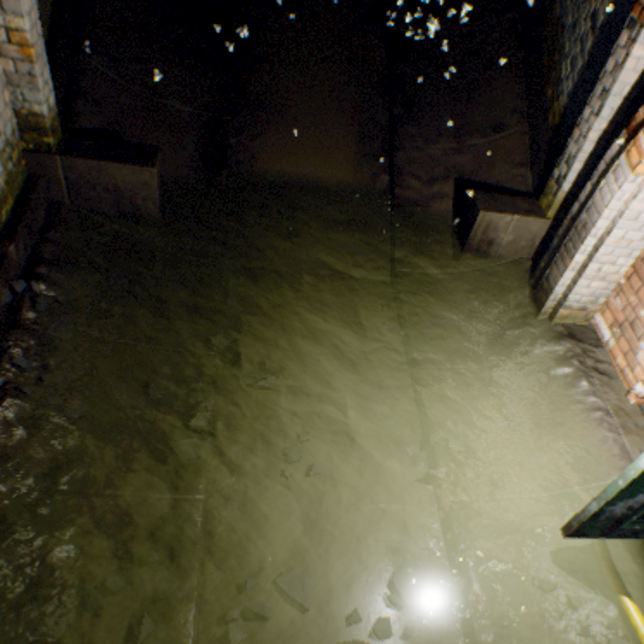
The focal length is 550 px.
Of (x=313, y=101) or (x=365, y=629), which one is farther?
(x=313, y=101)

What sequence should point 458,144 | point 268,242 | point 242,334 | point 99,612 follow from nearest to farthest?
point 99,612
point 242,334
point 268,242
point 458,144

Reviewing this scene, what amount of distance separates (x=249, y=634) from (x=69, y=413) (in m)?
1.79

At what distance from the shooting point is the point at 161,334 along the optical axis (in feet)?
14.5

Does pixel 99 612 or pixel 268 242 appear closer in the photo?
pixel 99 612

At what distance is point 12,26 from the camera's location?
13.1ft

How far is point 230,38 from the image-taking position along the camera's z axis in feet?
19.9

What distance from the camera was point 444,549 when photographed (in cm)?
358

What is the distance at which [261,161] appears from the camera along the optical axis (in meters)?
5.80

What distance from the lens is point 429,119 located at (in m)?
6.16

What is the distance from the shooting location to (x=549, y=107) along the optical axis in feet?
19.0

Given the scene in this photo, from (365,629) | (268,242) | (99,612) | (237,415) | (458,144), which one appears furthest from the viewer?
(458,144)

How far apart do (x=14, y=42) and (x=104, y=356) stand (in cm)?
211

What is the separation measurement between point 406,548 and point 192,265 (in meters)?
3.04

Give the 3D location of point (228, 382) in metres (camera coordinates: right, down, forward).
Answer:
(-0.72, 0.50, 4.36)

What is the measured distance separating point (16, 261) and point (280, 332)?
6.52 feet

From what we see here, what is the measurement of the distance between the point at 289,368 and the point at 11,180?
2.40 meters

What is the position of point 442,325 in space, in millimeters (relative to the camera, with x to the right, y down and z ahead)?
(1113, 57, 5031)

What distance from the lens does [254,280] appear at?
5.27 metres

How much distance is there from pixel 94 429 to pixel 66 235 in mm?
1754

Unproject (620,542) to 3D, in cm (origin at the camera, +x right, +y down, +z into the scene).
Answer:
(200, 148, 340)

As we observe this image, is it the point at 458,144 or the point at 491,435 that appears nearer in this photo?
the point at 491,435

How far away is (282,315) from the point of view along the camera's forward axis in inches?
197
